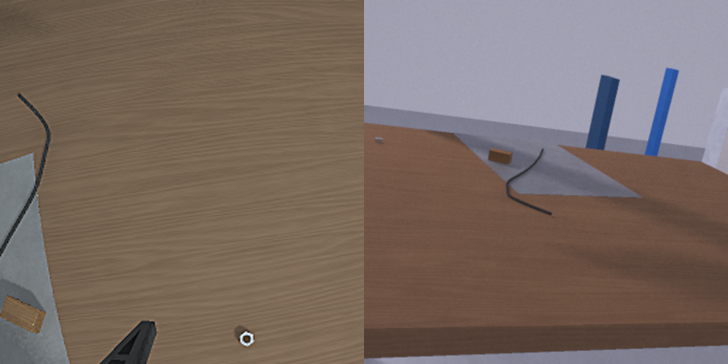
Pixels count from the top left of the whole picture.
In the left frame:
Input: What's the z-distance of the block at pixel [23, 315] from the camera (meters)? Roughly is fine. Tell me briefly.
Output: 0.40 metres from the camera.
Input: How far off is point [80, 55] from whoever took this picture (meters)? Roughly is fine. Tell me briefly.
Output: Approximately 0.55 metres.
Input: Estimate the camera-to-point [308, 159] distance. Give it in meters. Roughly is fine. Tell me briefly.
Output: 0.47 metres, roughly.
